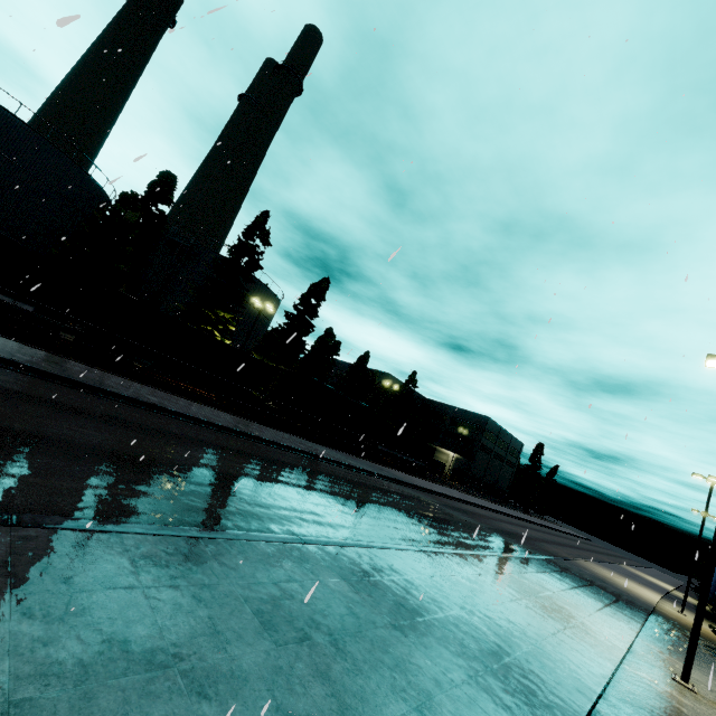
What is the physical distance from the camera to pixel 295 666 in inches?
163

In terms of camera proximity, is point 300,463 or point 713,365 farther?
point 300,463

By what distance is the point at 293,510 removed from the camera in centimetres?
1069

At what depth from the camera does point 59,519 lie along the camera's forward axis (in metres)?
4.88

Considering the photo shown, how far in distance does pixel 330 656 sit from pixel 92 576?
9.96ft

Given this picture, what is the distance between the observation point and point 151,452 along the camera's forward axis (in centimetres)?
1030

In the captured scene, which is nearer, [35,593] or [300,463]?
[35,593]

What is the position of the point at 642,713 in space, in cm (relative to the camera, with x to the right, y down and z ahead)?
(577, 720, 726)

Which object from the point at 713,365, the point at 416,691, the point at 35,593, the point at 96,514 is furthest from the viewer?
the point at 713,365

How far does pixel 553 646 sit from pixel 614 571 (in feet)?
113

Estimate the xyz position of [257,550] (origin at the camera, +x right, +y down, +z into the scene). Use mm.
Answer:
(-1828, 3523, 6535)

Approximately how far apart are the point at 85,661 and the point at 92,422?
941cm

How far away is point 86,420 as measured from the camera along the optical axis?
10648 millimetres

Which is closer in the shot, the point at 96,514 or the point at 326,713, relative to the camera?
the point at 326,713

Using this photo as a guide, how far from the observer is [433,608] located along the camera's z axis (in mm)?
7418

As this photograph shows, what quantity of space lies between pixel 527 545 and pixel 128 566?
2929 centimetres

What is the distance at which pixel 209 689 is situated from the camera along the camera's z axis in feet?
11.0

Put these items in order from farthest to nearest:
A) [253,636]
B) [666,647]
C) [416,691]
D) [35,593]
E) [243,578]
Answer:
[666,647]
[243,578]
[416,691]
[253,636]
[35,593]

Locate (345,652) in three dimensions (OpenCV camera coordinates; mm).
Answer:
(-171, 3918, 4758)

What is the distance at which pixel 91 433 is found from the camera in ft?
31.7

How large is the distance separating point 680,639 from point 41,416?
86.5ft

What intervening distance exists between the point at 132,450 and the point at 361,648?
26.2 feet

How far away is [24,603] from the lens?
3.41 m
